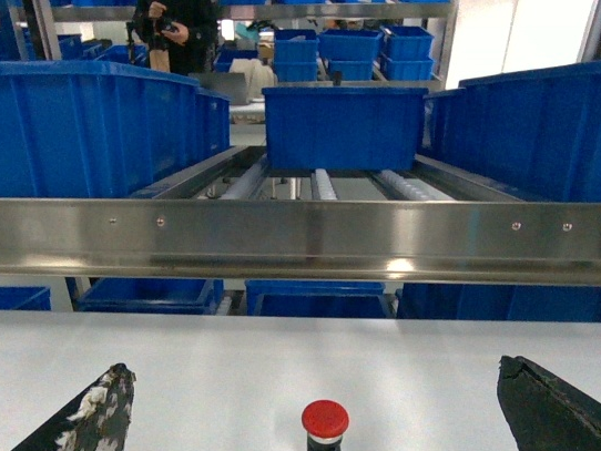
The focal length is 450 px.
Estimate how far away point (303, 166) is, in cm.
96.5
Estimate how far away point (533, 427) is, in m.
0.090
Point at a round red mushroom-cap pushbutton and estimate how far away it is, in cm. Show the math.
Pixel: (326, 418)
Edge pixels: (302, 419), (348, 419)
Span in the image = 348 − 302 = 46 px
Physical span ≈ 3.7 cm
Distance from the camera = focal length × physical span / span in the image = 450 × 3.7 / 46 = 36.2 cm
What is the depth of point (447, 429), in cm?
44.6
